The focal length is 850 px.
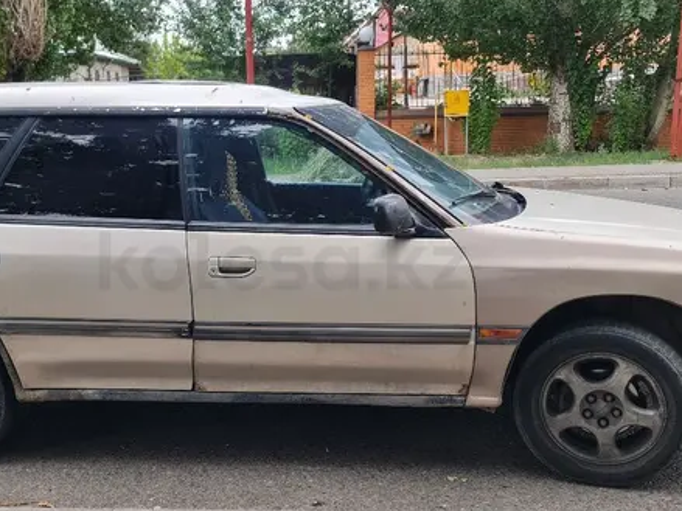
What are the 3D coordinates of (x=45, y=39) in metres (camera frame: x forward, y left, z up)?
(17.03, 6.03, 4.41)

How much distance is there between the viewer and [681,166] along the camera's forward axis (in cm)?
1478

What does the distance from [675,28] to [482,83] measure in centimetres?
400

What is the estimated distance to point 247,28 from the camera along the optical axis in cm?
1395

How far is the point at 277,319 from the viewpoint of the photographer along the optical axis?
3710 mm

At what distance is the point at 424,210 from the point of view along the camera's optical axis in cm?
371

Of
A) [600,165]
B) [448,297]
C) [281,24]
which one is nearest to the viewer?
[448,297]

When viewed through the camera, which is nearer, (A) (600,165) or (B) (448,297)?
(B) (448,297)

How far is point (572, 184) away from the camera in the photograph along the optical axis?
14.0 meters

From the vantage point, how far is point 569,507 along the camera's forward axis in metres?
3.60

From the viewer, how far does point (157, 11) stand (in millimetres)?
22696

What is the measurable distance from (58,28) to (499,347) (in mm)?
16845

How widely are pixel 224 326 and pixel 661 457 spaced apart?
195 centimetres

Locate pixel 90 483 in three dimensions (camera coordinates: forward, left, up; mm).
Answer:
(3812, 1144, -1045)

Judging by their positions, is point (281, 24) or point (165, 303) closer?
point (165, 303)

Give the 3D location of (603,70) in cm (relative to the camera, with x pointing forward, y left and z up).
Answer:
(1856, -557, 394)

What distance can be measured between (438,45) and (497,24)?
280 cm

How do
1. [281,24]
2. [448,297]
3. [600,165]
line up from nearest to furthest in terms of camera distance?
[448,297], [600,165], [281,24]

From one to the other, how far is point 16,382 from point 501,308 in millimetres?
2235

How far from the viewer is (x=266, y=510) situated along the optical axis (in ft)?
11.5

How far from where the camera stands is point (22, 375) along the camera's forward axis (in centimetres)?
385

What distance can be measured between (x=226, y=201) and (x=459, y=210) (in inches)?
40.9

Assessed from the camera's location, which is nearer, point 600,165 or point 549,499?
point 549,499
